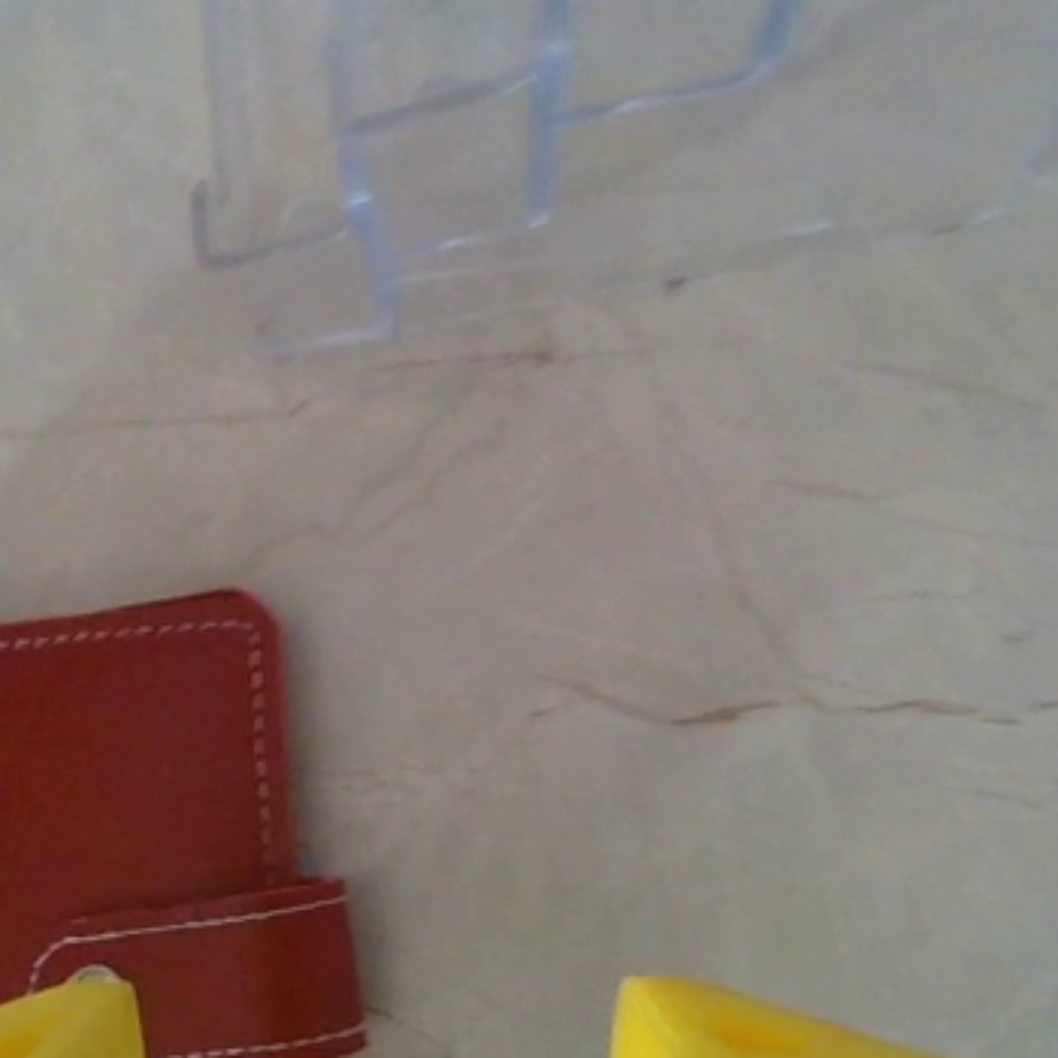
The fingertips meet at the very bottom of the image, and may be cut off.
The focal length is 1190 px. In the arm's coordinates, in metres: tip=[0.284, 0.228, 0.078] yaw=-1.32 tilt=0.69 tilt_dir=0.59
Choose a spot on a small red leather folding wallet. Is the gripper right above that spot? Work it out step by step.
Small red leather folding wallet: at (43, 802)
Going straight down, the gripper lands at: (508, 950)
Error right in the image ≈ -0.061 m
Error up in the image ≈ 0.020 m
Image right, in the arm's axes = (cos(yaw), sin(yaw)) = (cos(-1.32), sin(-1.32)) = (0.248, -0.969)
Image up, in the arm's axes = (-sin(yaw), cos(yaw)) = (0.969, 0.248)
Move = error right × image right + error up × image up = -0.061 × (0.248, -0.969) + 0.020 × (0.969, 0.248) = (0.004, 0.064) m
Target = tip + move = (0.284, 0.228) + (0.004, 0.064) = (0.288, 0.292) m
Length of the move = √(0.004² + 0.064²) = 0.064 m
Lined up (within 0.02 m)? 0.064 ≥ 0.02, so no
